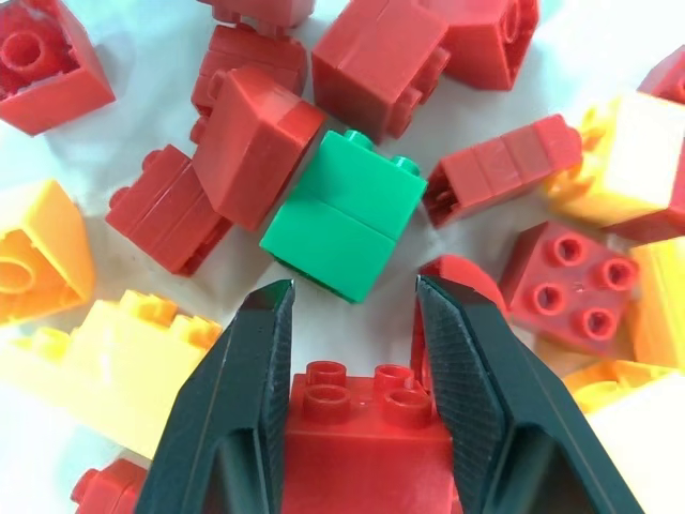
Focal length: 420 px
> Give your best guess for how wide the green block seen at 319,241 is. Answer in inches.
0.7 inches
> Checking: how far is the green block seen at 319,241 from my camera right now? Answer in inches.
The camera is 4.3 inches from the green block seen at 319,241.
